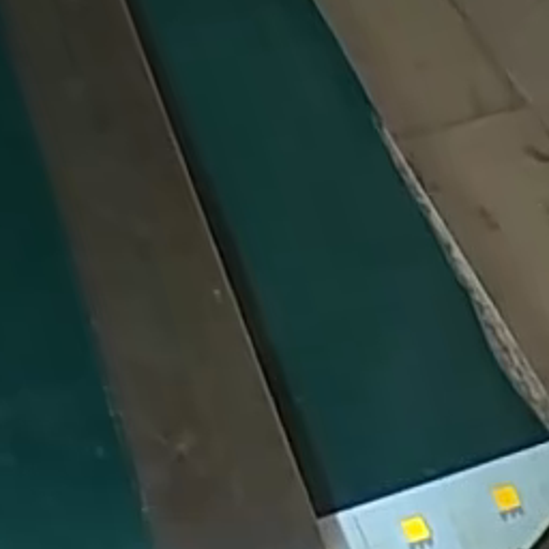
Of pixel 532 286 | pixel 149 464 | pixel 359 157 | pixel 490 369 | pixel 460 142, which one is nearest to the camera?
pixel 149 464

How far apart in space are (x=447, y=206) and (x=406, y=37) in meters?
0.25

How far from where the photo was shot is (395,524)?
0.23 m

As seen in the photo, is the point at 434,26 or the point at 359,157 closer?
the point at 359,157

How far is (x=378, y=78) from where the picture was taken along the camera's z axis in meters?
1.50

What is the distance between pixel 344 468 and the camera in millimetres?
237

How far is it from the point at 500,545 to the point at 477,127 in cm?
126.8

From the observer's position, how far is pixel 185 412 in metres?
0.22

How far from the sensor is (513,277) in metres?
1.30

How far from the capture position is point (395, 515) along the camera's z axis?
231mm

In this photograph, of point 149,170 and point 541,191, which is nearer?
point 149,170

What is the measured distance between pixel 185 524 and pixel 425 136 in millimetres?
1265

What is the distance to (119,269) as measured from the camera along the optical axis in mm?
244

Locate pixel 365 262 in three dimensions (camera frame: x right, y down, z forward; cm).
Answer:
(2.0, -0.3, 26.9)

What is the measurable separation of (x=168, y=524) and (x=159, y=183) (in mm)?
79

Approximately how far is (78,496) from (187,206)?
0.215 ft

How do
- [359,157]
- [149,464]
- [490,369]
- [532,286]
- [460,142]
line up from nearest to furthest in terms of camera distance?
[149,464], [490,369], [359,157], [532,286], [460,142]

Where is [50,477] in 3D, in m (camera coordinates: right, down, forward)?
(-0.044, 0.040, 0.233)

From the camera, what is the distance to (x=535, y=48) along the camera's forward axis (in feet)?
5.25

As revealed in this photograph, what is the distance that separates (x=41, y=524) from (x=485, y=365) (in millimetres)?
98

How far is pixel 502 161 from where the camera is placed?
141.3 centimetres

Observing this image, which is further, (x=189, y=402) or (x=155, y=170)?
(x=155, y=170)

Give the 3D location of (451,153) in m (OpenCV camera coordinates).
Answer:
(0.206, -0.140, 1.423)
